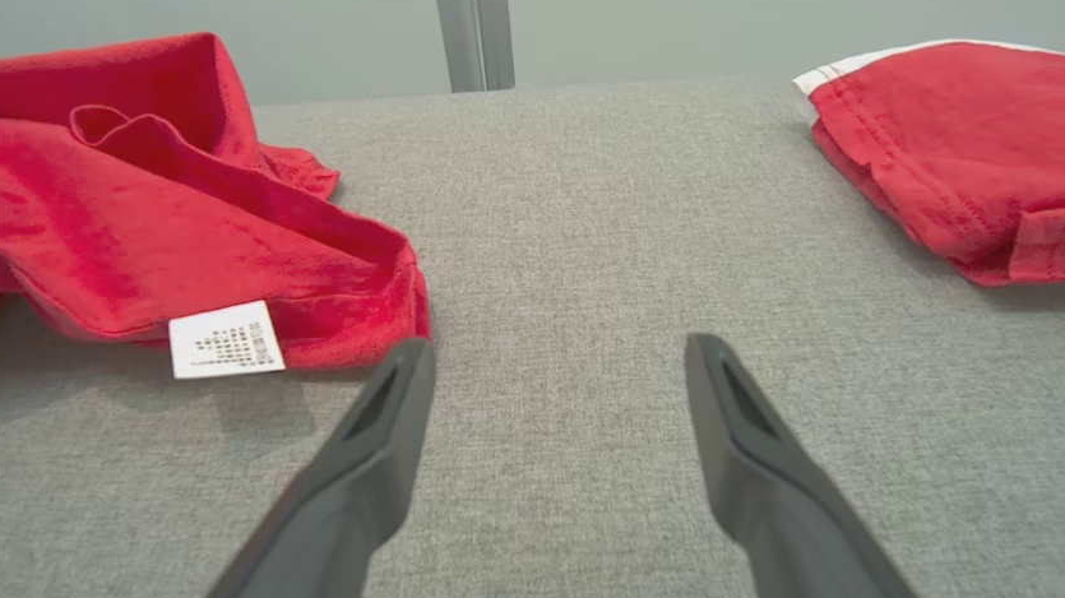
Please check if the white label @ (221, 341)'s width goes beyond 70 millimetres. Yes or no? No
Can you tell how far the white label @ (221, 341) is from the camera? Approximately 17.7 centimetres.
